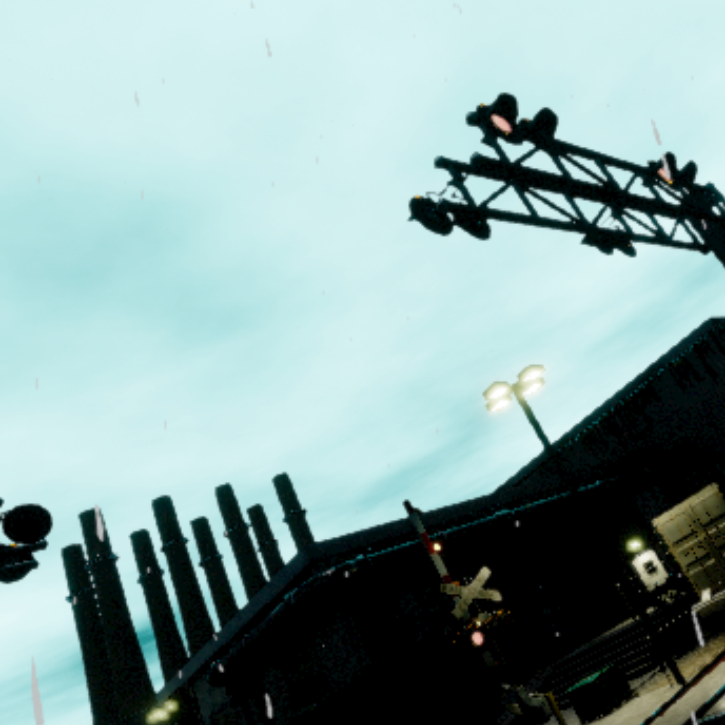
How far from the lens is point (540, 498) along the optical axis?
40694mm

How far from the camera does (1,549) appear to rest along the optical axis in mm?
13456

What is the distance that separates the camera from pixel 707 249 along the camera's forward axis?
42.9 feet

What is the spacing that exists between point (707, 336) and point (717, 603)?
3188 centimetres

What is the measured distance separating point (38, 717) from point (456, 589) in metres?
16.5

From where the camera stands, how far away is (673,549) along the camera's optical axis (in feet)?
63.7

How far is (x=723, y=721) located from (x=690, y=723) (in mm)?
760

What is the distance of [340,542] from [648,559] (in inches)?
619

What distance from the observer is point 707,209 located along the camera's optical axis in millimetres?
12973

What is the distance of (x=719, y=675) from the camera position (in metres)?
15.8

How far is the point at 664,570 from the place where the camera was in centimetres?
3220

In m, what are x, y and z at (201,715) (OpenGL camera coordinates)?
(-9.09, -21.04, -43.04)

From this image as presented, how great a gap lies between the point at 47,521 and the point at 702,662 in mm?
18735

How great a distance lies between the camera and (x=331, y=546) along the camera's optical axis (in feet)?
103

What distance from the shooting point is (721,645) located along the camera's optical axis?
68.5ft

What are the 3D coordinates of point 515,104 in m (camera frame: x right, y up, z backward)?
(1.94, 3.22, -8.09)

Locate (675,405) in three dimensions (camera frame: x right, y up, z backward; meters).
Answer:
(23.79, -3.23, -47.72)
